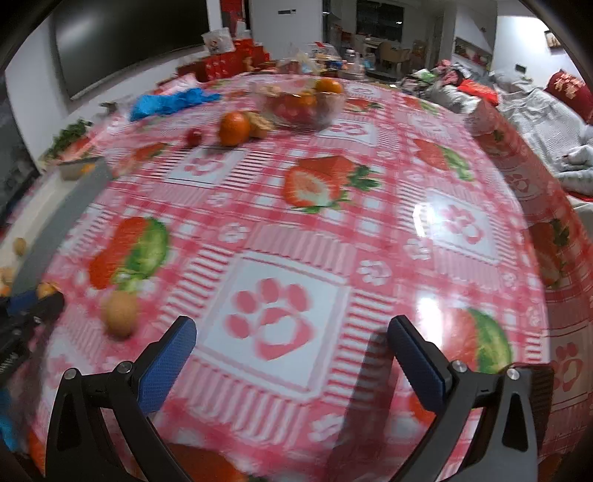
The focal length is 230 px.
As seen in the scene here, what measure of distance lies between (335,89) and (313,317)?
0.891 feet

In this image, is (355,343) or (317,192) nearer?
(355,343)

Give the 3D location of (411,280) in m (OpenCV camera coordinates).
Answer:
(0.076, 0.017, 0.128)

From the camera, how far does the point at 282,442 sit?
80 mm

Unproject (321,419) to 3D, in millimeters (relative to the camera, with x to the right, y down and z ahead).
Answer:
(15, 79, 86)

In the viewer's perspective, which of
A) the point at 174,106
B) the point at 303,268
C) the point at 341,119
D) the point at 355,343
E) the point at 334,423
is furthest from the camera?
the point at 174,106

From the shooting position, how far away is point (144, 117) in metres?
0.363

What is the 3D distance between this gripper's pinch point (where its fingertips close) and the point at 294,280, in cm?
2.1

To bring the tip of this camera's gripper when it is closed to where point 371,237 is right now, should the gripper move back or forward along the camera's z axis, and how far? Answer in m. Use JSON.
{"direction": "forward", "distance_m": 0.019}

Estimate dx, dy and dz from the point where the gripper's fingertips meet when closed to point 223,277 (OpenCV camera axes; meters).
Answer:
(-0.041, -0.022, 0.004)

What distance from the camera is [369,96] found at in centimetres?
35.8

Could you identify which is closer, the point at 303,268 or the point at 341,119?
the point at 303,268

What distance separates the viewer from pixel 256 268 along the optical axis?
0.136 meters

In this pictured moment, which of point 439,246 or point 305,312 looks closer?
point 305,312

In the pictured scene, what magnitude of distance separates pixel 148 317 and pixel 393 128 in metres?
0.347

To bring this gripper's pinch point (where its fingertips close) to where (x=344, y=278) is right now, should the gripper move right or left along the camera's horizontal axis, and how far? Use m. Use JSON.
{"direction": "right", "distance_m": 0.031}

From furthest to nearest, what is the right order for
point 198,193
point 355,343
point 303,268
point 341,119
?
point 341,119, point 198,193, point 303,268, point 355,343

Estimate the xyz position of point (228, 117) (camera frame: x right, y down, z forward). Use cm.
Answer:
(-6.5, -14.3, 20.3)

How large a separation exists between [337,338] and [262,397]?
4.8 cm

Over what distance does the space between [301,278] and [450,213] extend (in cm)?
14.8

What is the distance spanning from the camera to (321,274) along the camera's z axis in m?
0.133

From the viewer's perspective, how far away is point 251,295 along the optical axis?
4.96 inches

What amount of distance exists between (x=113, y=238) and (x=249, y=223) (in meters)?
0.129

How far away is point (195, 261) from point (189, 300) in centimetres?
2.8

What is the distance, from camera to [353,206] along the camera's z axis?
0.166 meters

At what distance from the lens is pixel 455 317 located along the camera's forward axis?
11.0 cm

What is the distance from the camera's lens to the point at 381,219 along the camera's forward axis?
0.158m
